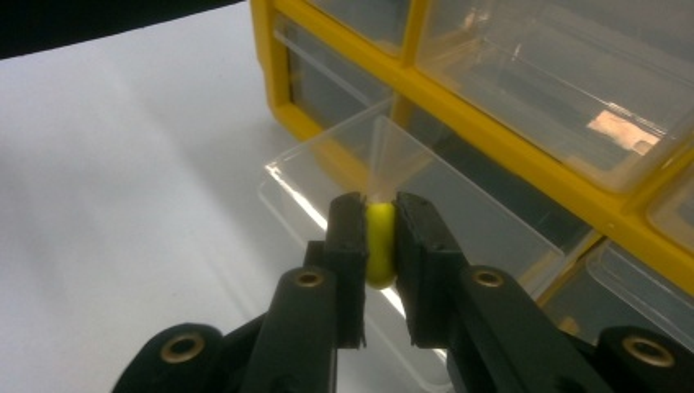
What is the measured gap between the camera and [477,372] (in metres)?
0.060

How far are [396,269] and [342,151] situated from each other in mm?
112

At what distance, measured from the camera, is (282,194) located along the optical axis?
15.5 cm

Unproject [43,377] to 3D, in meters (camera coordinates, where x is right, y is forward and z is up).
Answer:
(-0.167, 0.195, -0.100)

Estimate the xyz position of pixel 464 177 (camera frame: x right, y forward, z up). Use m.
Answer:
(0.058, 0.174, 0.009)

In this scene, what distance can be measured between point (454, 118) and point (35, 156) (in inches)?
13.03

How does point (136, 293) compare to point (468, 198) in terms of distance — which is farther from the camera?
point (136, 293)

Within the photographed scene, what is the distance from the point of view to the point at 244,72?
38.1cm

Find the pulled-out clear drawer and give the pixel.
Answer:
(424,192)

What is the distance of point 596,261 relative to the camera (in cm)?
14.9

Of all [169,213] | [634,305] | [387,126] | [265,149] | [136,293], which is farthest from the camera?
[265,149]

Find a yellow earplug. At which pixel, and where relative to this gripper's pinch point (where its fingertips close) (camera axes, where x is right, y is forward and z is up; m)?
(378,243), offset (0.000, -0.020, -0.006)

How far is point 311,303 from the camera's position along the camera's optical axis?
0.061 meters

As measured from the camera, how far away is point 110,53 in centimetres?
38.6

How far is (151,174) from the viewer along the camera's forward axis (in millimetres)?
288

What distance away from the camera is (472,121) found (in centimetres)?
17.0

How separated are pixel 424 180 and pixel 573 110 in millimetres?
74

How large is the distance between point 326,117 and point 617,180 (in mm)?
199

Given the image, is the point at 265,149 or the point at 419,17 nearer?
the point at 419,17
